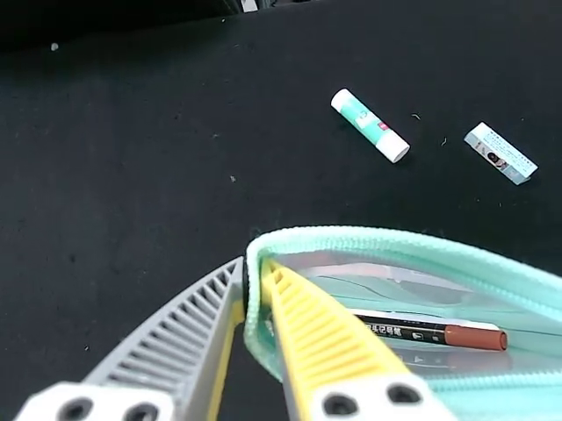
Q1. Looking at this photo, what's the depth of the glue stick seen at x=369, y=125?
(A) 7 inches (B) 12 inches
A1. (B)

Q2. Check whether the width of the eraser seen at x=500, y=153 is under 0.3 inches.
(A) Yes (B) No
A2. (B)

Q3. Need depth of the dark marker seen at x=433, y=334 from the camera.
(A) 5 inches (B) 3 inches (C) 8 inches
A3. (C)

Q4. longest dimension the eraser seen at x=500, y=153
(A) 2 inches (B) 4 inches (C) 1 inch
A4. (A)

